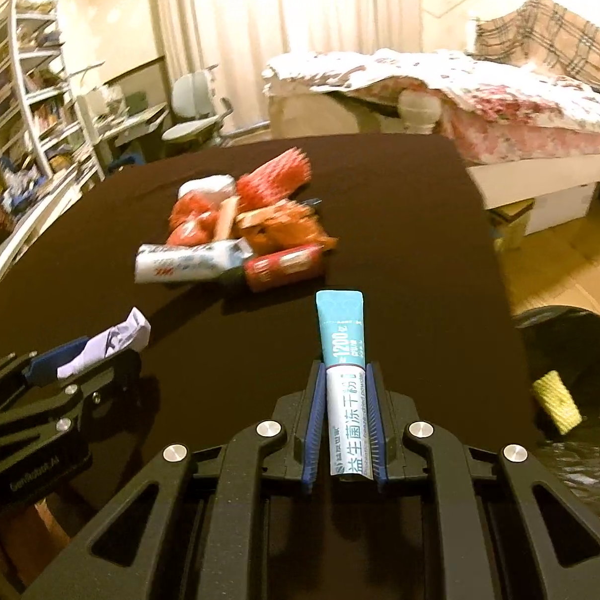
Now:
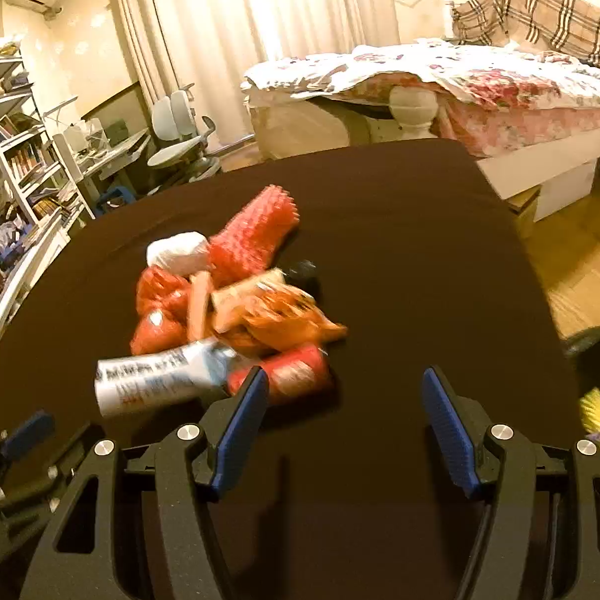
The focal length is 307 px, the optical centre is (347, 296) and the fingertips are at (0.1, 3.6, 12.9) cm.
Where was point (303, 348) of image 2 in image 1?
[304, 245]
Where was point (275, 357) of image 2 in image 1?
[282, 250]
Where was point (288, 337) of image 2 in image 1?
[295, 236]
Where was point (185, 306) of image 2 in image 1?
[213, 221]
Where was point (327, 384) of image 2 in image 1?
[318, 271]
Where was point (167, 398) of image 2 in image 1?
[192, 274]
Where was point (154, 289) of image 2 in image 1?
[188, 208]
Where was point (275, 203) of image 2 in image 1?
[295, 160]
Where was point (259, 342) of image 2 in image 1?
[271, 240]
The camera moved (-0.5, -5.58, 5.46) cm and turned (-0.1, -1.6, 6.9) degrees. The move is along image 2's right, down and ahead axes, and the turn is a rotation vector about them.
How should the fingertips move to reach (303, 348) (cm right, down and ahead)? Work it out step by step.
Same point in image 1: (304, 245)
Lens distortion: small
Corrected for the turn = (304, 245) rotated by (0.1, 1.6, -6.9) degrees = (307, 250)
Disparity in y = 250 - 348 = -98 px
Pixels from centre = 250 - 296 = -46 px
Depth = (focal length * move down - pixels from centre * move ahead) / disparity = (307 * (-5.58) - (-46) * 5.46) / (-98) = (-1713.06 - (-251.16)) / (-98) = -1461.9 / (-98) = 14.9 cm
Right of the camera = (x - centre x) * depth / focal length = (303 - 347) * 14.9 / 307 = -2.1 cm
Down from the camera = (y - centre y) * depth / focal length = (348 - 296) * 14.9 / 307 = 2.5 cm
From the fingertips = (right, down, depth) - fingertips = (-2.1, 2.5, 14.9) - (0.1, 3.6, 12.9) = (-2.2, -1.1, 2.0) cm
Between the fingers? no
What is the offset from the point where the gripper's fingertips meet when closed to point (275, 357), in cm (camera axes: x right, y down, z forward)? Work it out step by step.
Same point in image 1: (282, 250)
Lens distortion: small
Corrected for the turn = (282, 250) rotated by (0.1, 1.6, -6.9) degrees = (286, 257)
Disparity in y = 257 - 357 = -100 px
Pixels from centre = 257 - 296 = -39 px
Depth = (focal length * move down - pixels from centre * move ahead) / disparity = (307 * (-5.58) - (-39) * 5.46) / (-100) = (-1713.06 - (-212.94)) / (-100) = -1500.12 / (-100) = 15.0 cm
Right of the camera = (x - centre x) * depth / focal length = (275 - 347) * 15.0 / 307 = -3.5 cm
Down from the camera = (y - centre y) * depth / focal length = (357 - 296) * 15.0 / 307 = 3.0 cm
From the fingertips = (right, down, depth) - fingertips = (-3.5, 3.0, 15.0) - (0.1, 3.6, 12.9) = (-3.6, -0.6, 2.1) cm
Between the fingers? no
